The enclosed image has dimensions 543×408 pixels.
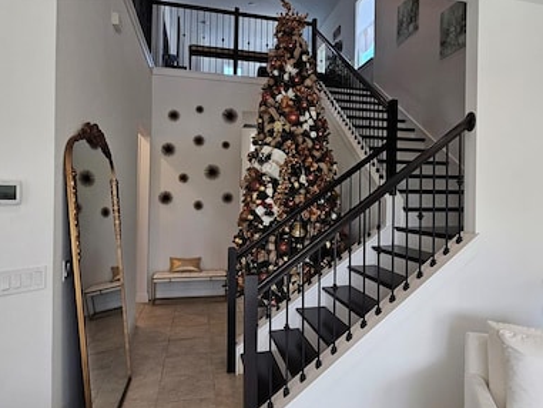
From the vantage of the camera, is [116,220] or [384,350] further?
[116,220]

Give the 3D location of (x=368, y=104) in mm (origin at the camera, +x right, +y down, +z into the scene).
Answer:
(1406, -1425, 5587)

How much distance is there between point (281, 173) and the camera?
3.80m

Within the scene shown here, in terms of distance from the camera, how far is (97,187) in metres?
2.61

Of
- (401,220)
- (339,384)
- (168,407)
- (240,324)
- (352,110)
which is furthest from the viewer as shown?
(352,110)

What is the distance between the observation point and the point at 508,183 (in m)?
2.37

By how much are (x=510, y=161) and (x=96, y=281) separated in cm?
267

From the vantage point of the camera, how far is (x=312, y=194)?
3.78 metres

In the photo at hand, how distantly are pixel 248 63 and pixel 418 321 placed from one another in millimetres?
6989

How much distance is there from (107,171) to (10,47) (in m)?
1.08

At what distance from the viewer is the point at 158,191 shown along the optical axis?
548 cm

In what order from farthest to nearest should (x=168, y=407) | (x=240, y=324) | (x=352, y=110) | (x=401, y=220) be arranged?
(x=352, y=110) → (x=240, y=324) → (x=401, y=220) → (x=168, y=407)

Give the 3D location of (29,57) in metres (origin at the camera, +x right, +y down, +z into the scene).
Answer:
(-1.12, -0.68, 1.90)

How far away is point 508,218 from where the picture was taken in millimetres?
2378

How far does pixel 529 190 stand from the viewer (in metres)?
2.40

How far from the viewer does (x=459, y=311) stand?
2314 millimetres

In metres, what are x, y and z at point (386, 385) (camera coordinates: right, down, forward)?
(0.67, 1.04, 2.23)

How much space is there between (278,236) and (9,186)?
90.2 inches

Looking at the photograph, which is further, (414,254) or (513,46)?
(414,254)

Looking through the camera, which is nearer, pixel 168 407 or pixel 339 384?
pixel 339 384

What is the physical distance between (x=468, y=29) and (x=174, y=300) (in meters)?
4.60

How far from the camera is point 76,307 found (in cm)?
230

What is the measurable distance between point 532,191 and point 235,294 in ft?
7.38
